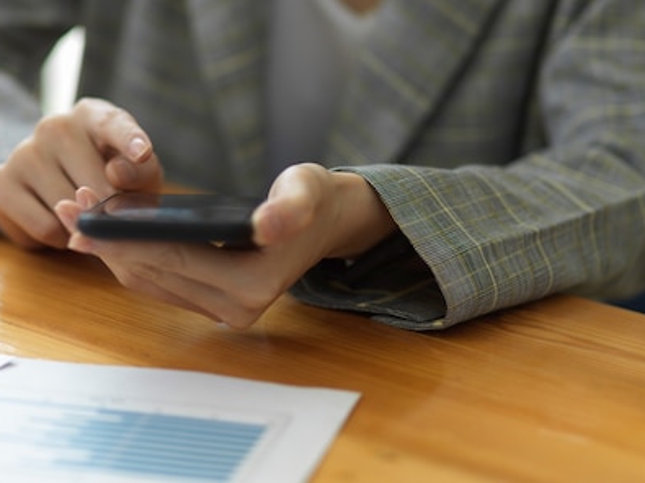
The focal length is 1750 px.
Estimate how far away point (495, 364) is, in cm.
90.5
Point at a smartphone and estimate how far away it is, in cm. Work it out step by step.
Pixel: (172, 219)
Endpoints: (79, 217), (250, 221)
Span in pixels = √((250 - 79)² + (221 - 217)²) = 171 px
Actual span ≈ 8.4 cm
Depth = focal length · actual span / span in pixels = 1750 · 8.4 / 171 = 86.0 cm
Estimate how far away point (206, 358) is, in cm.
90.4
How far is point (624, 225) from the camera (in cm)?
108.8
